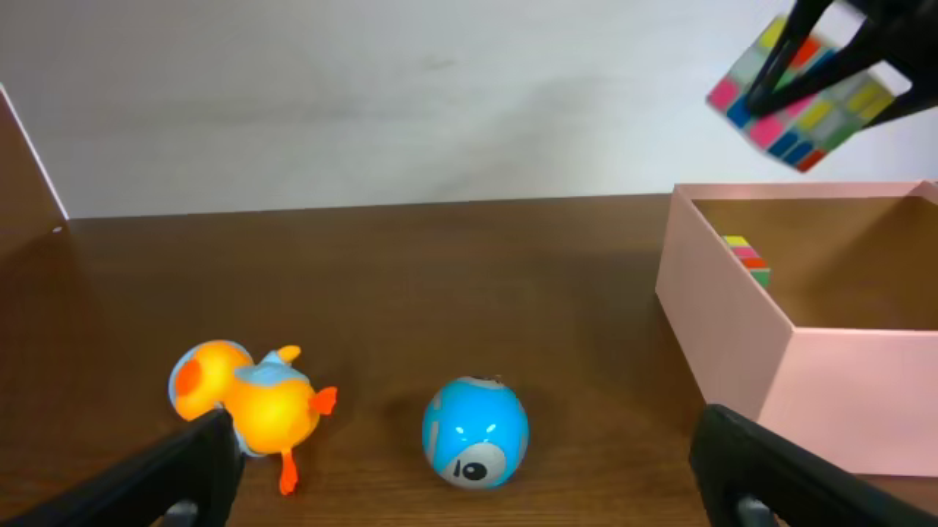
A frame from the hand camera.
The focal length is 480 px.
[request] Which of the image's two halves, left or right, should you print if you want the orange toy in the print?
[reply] left
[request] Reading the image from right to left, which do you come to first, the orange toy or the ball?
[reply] the ball
